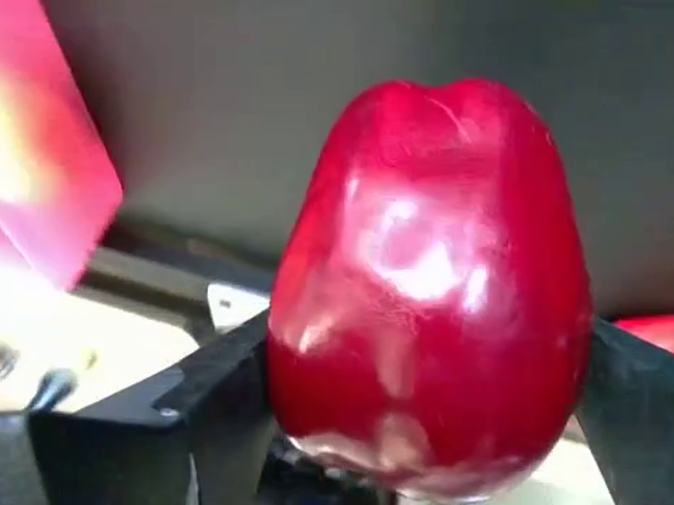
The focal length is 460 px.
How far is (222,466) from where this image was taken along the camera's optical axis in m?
0.08

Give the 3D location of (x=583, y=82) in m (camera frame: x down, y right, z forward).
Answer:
(-0.054, 0.079, 0.138)

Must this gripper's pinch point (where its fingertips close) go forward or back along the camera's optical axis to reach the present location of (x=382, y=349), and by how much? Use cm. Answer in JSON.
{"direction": "back", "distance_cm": 3.4}

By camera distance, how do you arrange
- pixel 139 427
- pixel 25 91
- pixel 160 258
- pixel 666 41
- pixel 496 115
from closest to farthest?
pixel 139 427 < pixel 496 115 < pixel 666 41 < pixel 25 91 < pixel 160 258

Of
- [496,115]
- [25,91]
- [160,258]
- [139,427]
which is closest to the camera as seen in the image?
[139,427]

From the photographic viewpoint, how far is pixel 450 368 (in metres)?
0.07

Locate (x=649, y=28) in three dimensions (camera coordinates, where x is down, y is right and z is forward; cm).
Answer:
(-6.4, 9.0, 12.2)

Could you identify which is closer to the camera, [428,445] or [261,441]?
[428,445]

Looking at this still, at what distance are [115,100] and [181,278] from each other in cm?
10.7

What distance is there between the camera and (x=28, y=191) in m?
0.20

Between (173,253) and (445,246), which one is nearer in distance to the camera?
(445,246)

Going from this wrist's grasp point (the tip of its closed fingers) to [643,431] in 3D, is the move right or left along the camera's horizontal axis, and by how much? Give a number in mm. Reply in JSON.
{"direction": "right", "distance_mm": 33}

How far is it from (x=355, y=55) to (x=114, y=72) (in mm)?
104

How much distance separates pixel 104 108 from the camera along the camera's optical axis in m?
0.21

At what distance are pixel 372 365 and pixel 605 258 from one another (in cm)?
15.6

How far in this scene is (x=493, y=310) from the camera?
0.237ft

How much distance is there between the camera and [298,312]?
0.264 ft

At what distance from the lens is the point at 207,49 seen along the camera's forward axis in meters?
0.17

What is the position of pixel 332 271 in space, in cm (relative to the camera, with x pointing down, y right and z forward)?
(0.3, -0.1, 7.9)

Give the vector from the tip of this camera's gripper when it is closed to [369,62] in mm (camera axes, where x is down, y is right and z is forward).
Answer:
(-86, -8, 48)

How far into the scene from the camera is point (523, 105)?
0.09 m

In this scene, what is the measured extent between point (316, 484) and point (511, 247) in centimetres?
15.5

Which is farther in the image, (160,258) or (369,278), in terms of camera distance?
(160,258)

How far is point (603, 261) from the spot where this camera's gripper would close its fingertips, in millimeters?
125

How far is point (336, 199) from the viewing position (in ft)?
0.27

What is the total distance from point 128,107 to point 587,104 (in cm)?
18.4

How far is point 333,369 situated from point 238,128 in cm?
14.5
